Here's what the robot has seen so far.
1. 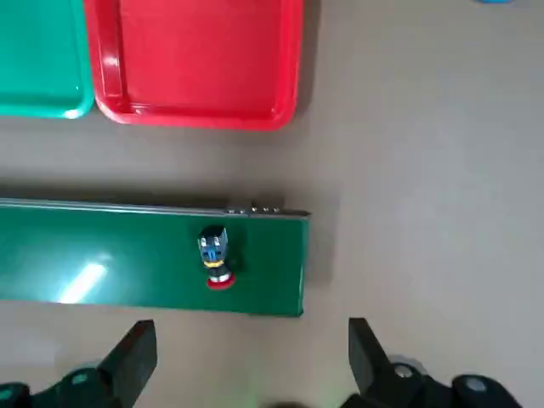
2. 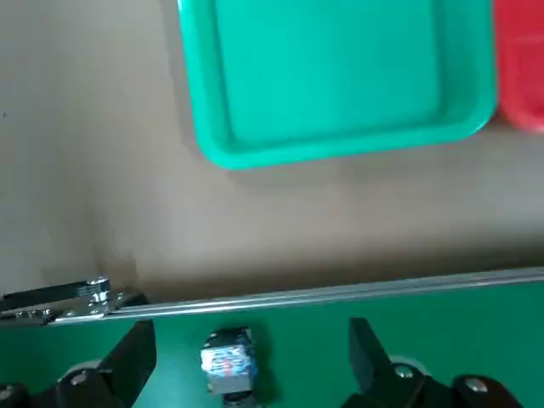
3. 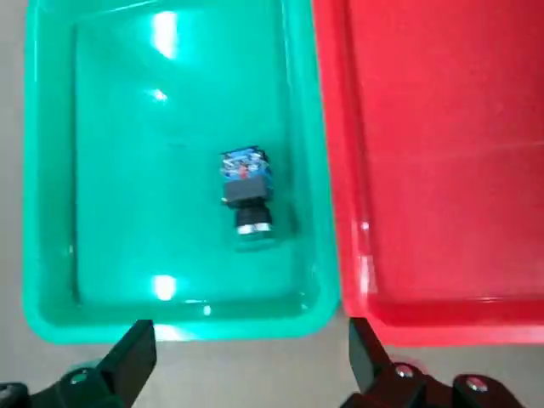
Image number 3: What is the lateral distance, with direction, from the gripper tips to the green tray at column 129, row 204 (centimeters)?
12.4 cm left
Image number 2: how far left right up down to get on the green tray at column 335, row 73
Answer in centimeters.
6.8 cm right, then 16.2 cm up
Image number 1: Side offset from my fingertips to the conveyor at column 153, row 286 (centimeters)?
16.7 cm left
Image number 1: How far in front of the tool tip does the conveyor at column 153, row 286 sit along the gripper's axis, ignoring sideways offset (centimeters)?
31.3 cm
